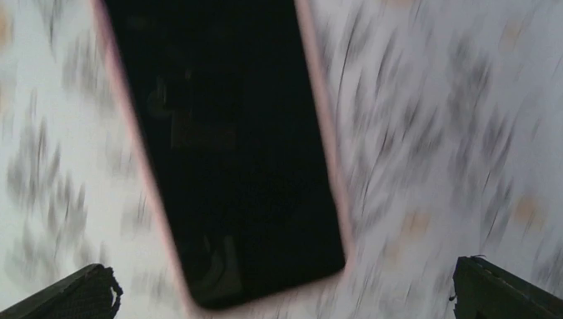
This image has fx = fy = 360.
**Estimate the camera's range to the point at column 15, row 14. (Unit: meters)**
about 0.126m

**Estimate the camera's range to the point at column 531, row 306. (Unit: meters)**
about 0.067m

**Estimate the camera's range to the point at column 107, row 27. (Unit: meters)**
about 0.132m

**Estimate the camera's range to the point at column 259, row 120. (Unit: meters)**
about 0.144m

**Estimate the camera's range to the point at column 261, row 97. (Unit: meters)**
about 0.142m

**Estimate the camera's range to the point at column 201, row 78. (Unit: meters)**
about 0.137m

